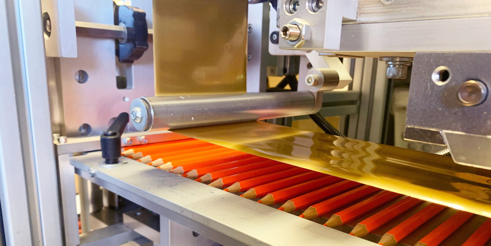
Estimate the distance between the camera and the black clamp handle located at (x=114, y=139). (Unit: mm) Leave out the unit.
402
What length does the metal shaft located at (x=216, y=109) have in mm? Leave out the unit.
184
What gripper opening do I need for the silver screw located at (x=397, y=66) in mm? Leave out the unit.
15
